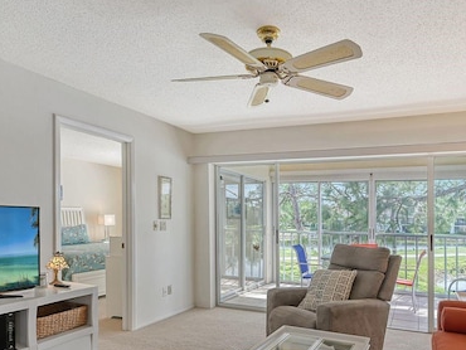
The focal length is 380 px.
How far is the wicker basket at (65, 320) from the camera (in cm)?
276.7
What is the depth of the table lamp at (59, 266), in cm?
290.4
